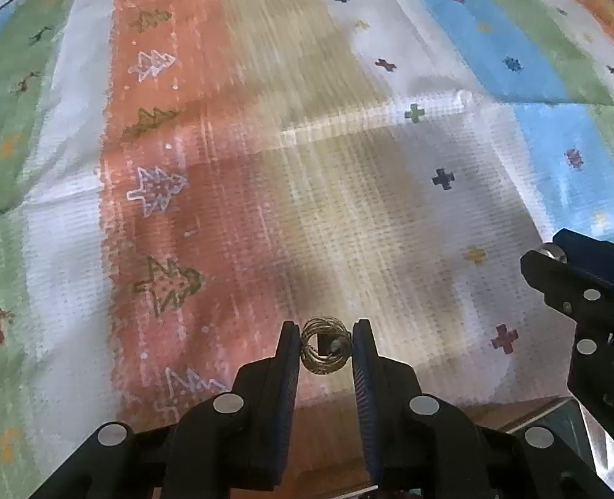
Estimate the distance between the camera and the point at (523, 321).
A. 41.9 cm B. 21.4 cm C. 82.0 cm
B
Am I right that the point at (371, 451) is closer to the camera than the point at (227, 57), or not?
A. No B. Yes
B
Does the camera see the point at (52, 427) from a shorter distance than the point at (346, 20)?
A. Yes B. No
A
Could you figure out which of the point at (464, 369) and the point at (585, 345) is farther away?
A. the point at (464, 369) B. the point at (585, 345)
A
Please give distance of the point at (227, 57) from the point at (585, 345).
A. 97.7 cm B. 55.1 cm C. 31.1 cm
C
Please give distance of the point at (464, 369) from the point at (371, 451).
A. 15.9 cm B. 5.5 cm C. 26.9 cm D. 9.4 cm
A
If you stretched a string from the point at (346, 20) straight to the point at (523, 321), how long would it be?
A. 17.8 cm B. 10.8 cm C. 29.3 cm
C
